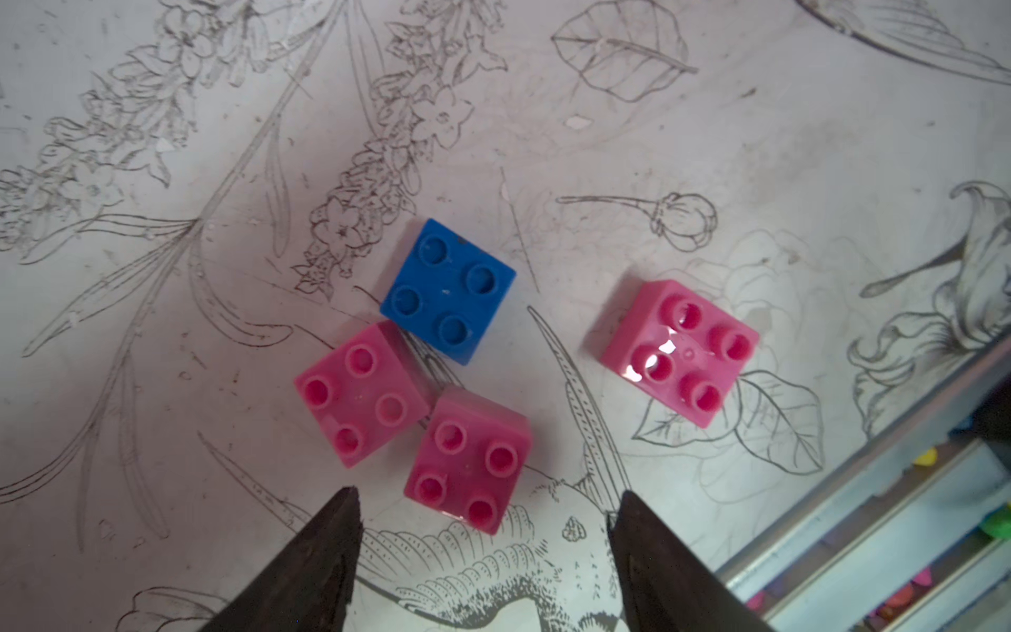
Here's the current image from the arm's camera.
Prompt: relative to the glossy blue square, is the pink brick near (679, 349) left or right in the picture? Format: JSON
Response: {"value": "right"}

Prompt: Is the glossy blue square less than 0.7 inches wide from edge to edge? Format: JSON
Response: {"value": false}

